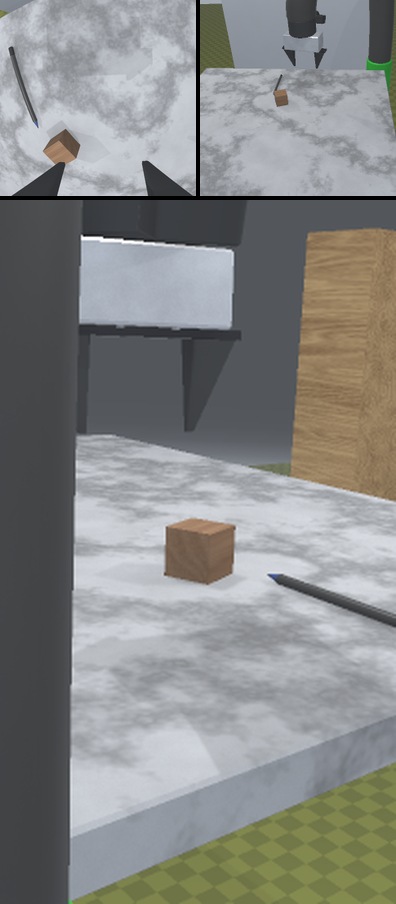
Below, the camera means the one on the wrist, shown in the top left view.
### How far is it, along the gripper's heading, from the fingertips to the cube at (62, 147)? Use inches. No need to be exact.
3 inches

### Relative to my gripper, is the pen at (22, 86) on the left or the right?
Left

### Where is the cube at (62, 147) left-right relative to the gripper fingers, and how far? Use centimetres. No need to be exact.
6 centimetres left

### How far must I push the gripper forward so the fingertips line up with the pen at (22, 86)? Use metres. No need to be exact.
0.10 metres

